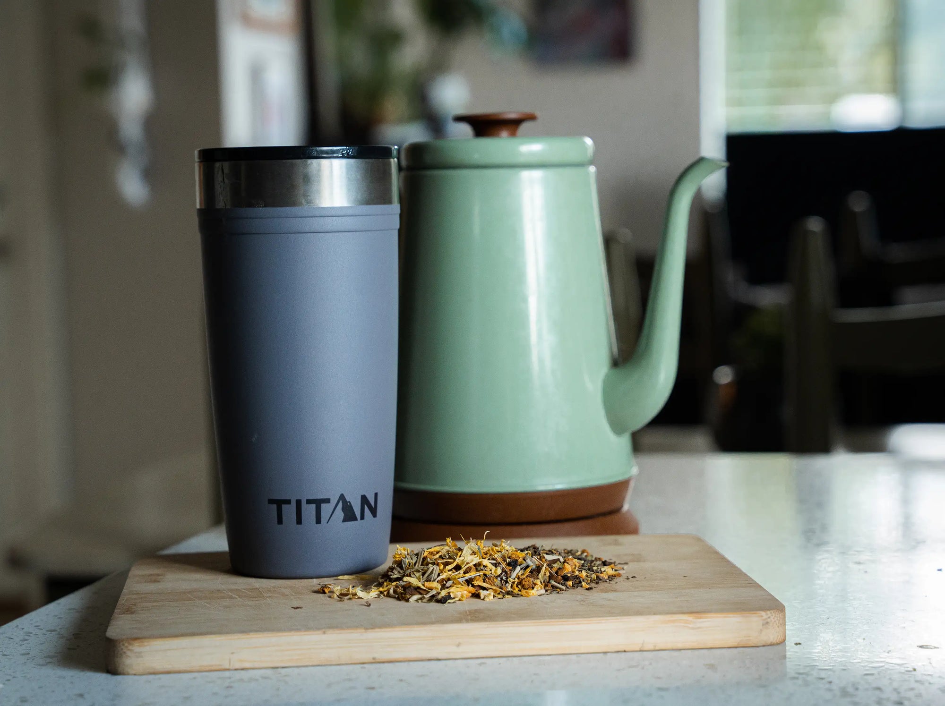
The loose leaf tea pile @ [478, 572]: how long?
Options: 331 mm | 532 mm | 127 mm | 205 mm
-> 127 mm
Would you say the gray tumbler @ [302, 354] is wider than 200 mm?
Options: No | Yes
-> No
What's the camera's distance to the black tumbler lid @ [298, 152]?
Options: 747 mm | 481 mm | 1160 mm | 310 mm
-> 747 mm
How long is the kettle lid @ [498, 147], as best you can tell?
Options: 65 mm | 46 mm | 130 mm | 92 mm
-> 92 mm
